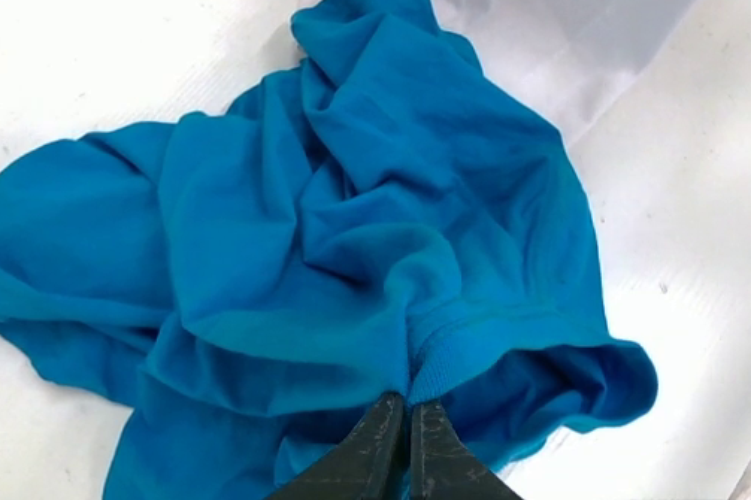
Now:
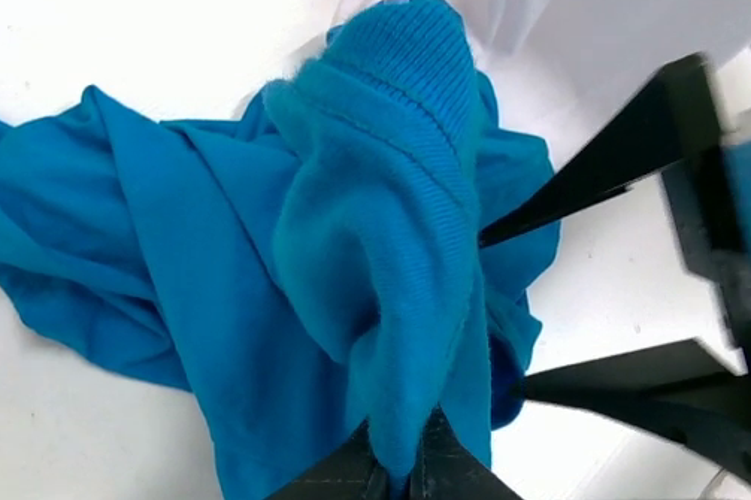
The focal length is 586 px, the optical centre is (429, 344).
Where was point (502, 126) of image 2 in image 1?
[490, 88]
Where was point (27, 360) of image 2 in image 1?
[53, 407]
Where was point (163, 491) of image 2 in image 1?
out of view
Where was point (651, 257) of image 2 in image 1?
[670, 201]
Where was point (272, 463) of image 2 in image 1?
hidden
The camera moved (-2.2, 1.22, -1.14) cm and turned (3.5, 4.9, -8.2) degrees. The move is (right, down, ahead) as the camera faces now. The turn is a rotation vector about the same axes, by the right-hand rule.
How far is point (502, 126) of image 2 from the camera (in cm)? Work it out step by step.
Same point in image 1: (490, 88)
Lens distortion: small
With the camera's turn undone = (490, 88) rotated by (-3.5, -4.9, 8.2) degrees = (471, 139)
Disparity in x = 471 - 502 = -31 px
Pixels from centre = 471 - 429 = 42 px
Depth = (focal length * move right - pixels from centre * move ahead) / disparity = (586 * (-2.2) - 42 * (-1.14)) / (-31) = (-1289.2 - (-47.88)) / (-31) = -1241.32 / (-31) = 40.0 cm
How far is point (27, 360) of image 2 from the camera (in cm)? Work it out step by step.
Same point in image 1: (53, 407)
Lens distortion: small
With the camera's turn undone = (53, 407) rotated by (-3.5, -4.9, 8.2) degrees = (-33, 387)
Disparity in x = -33 - 27 = -60 px
Pixels from centre = -33 - 429 = -462 px
Depth = (focal length * move right - pixels from centre * move ahead) / disparity = (586 * (-2.2) - (-462) * (-1.14)) / (-60) = (-1289.2 - 526.68) / (-60) = -1815.88 / (-60) = 30.3 cm
